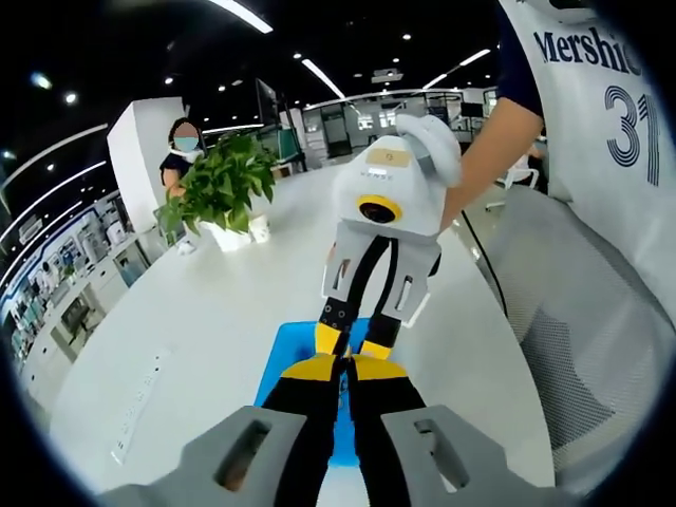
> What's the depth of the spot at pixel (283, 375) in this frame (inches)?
3 in
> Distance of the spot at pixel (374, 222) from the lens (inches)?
6 in
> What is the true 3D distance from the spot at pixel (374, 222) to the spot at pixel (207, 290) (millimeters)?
495 mm
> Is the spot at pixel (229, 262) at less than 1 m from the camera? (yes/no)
yes
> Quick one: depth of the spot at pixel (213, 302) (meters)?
0.43 m
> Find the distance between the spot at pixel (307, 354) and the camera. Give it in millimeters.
285 mm
